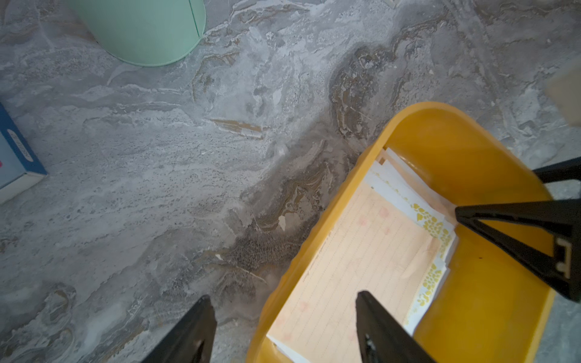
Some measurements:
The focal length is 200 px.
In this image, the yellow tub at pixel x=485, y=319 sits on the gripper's right.
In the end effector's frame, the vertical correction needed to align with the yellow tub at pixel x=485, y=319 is 0.077 meters down.
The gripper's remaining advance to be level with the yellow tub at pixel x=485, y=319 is 0.039 meters.
